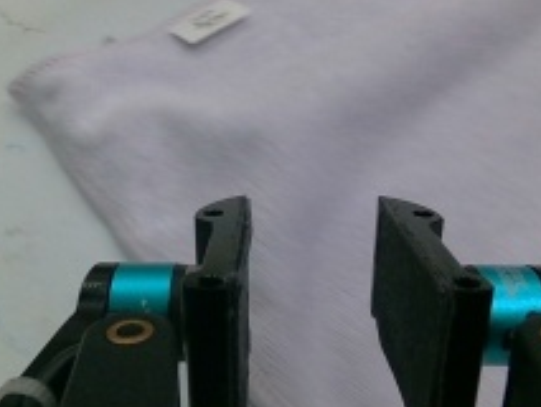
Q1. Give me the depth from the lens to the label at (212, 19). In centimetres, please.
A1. 22.6 centimetres

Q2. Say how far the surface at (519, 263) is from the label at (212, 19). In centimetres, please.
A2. 14.8 centimetres

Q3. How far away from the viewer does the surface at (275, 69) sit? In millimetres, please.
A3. 208 millimetres

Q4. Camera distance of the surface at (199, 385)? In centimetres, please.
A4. 7.7 centimetres

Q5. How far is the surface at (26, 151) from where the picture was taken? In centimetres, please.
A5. 18.7 centimetres

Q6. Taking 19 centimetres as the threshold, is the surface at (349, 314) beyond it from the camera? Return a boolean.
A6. false

